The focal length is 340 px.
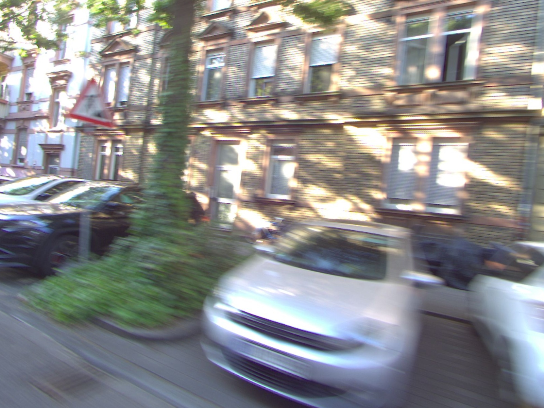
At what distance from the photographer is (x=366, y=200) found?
10.2 meters

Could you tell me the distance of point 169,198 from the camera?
4656 mm

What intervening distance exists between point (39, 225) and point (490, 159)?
10058 mm

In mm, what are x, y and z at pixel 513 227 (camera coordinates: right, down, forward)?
(5991, 569, 8590)

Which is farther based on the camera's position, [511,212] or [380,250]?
[511,212]

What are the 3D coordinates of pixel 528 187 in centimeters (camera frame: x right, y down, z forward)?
(630, -38, 853)

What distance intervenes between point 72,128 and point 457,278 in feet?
59.3

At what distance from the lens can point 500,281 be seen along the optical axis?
4.31 metres

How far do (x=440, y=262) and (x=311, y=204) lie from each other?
412 cm

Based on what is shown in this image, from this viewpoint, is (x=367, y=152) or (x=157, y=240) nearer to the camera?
(x=157, y=240)

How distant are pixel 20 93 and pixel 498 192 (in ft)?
80.6

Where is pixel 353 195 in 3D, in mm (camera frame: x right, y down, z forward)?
(2481, -239, 10403)

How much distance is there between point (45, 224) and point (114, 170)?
469 inches

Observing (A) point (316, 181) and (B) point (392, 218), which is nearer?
(B) point (392, 218)

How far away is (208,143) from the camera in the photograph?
1323 centimetres

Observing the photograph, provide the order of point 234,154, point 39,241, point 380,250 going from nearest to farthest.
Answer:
point 380,250 < point 39,241 < point 234,154

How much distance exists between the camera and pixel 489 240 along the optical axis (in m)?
8.80

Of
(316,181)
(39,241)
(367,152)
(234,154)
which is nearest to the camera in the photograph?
(39,241)

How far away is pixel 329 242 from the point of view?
181 inches

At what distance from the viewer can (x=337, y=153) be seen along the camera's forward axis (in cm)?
1085

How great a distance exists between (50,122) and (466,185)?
65.4ft

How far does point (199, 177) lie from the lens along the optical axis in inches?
523

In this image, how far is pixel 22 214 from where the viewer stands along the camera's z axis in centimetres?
479
